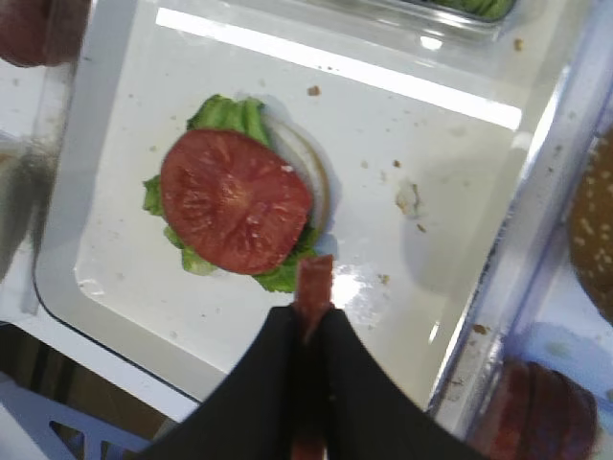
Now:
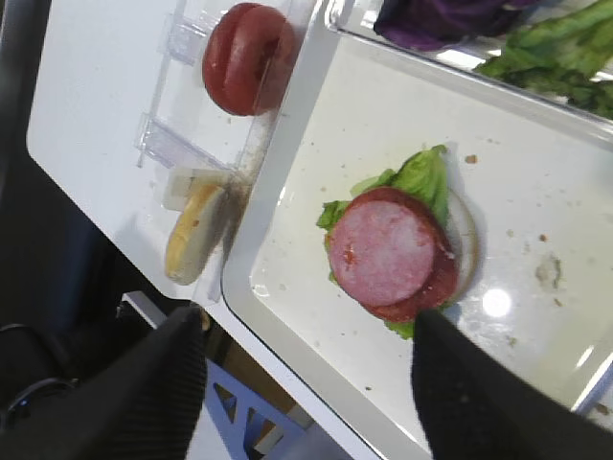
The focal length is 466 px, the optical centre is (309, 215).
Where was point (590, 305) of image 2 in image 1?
[449, 223]
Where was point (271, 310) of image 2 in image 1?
[109, 308]
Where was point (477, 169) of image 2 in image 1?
[320, 101]
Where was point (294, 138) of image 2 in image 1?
[106, 91]
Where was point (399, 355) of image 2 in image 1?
hidden
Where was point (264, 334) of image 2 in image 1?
[103, 337]
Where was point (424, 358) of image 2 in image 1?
on the gripper
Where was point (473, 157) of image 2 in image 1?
[315, 89]
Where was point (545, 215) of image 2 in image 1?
[396, 139]
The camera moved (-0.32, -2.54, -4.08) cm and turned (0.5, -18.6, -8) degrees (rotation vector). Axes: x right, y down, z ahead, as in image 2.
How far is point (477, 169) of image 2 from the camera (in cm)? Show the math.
Same point in image 1: (320, 101)
Lens distortion: small
Without the rotation = (320, 101) rotated by (-0.5, 18.6, 8) degrees = (495, 111)
Shift in y = 111 - 169 = -58 px
Pixels from centre = 111 - 215 = -104 px
Depth = (focal length * move down - pixels from centre * move ahead) / shift = (466 * (-2.54) - (-104) * (-4.08)) / (-58) = (-1183.64 - 424.32) / (-58) = -1607.96 / (-58) = 27.7 cm
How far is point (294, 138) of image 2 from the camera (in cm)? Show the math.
Same point in image 1: (106, 91)
Lens distortion: small
Without the rotation = (106, 91) rotated by (-0.5, 18.6, 8) degrees = (285, 90)
Shift in y = 90 - 138 = -48 px
Pixels from centre = 90 - 215 = -125 px
Depth = (focal length * move down - pixels from centre * move ahead) / shift = (466 * (-2.54) - (-125) * (-4.08)) / (-48) = (-1183.64 - 510) / (-48) = -1693.64 / (-48) = 35.3 cm
